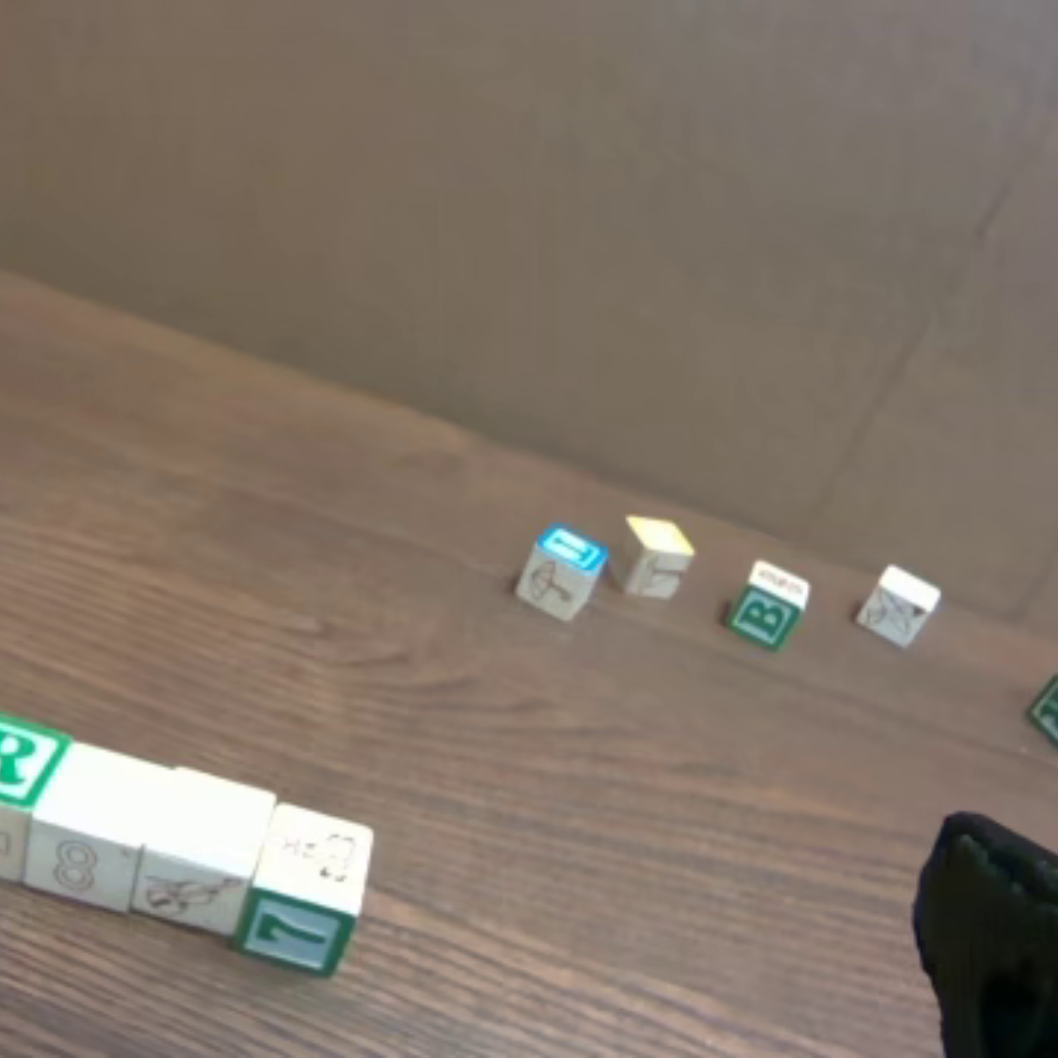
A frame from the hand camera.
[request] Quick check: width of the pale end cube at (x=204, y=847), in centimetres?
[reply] 2.9 centimetres
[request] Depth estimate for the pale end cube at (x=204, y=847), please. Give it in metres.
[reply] 0.257 metres
